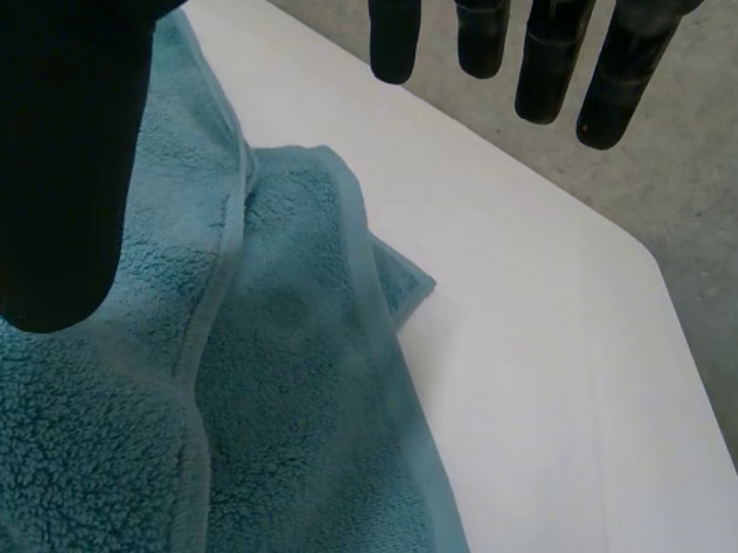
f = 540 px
> Please tell me whether pixel column 593, row 455 or pixel column 514, row 260 is farther from the camera.
pixel column 514, row 260
> Looking at this photo, is pixel column 291, row 67 farther from the camera than pixel column 193, row 89? Reply YES or NO.
YES
> distance from camera to pixel column 569, row 111?
25.9 inches
